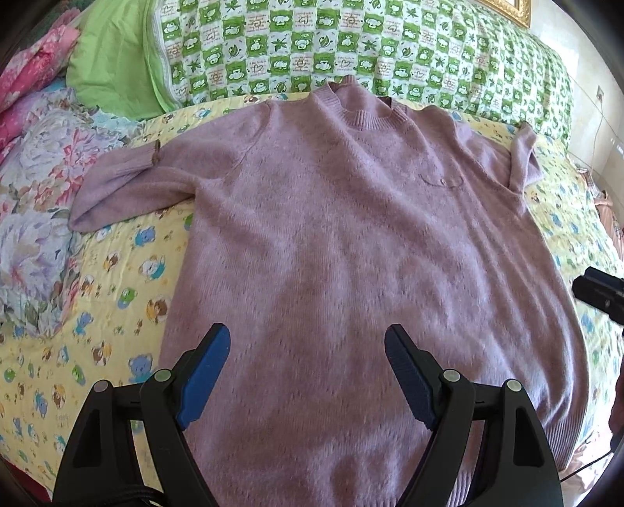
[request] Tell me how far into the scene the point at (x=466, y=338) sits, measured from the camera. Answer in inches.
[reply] Somewhere near 6.6 in.
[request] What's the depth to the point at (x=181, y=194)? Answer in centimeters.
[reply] Somewhere near 27.4 cm.
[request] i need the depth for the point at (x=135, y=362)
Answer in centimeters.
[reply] Looks like 18.0 cm.
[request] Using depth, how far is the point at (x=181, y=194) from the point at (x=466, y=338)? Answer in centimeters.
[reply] I'd say 35.7 cm.
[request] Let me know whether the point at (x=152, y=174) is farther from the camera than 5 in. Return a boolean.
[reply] True
